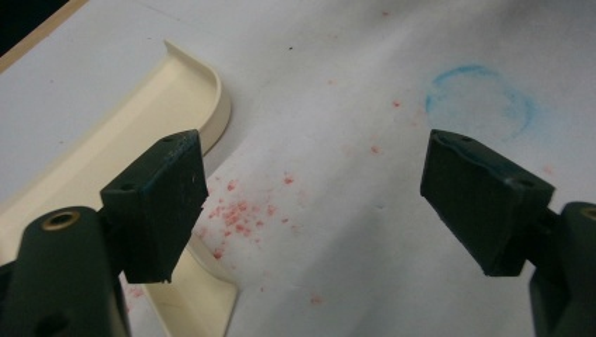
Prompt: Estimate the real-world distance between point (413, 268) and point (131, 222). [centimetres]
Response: 10.4 cm

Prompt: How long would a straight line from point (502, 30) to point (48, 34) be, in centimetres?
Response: 41.0 cm

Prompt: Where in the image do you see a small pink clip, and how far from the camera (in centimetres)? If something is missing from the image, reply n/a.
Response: n/a

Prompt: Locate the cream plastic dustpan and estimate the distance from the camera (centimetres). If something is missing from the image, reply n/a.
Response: (179, 98), 20.9 cm

